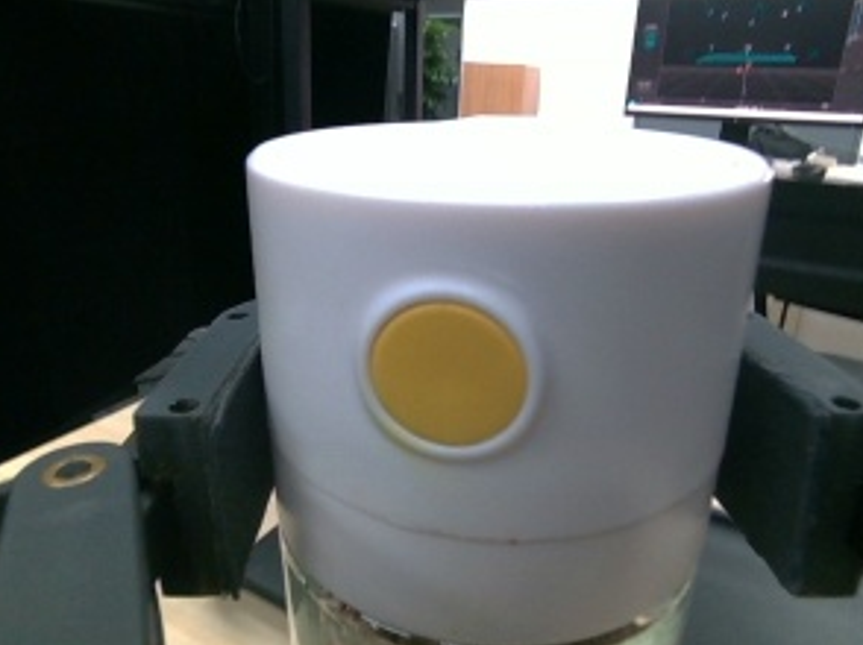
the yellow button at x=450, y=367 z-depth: 0.06 meters.
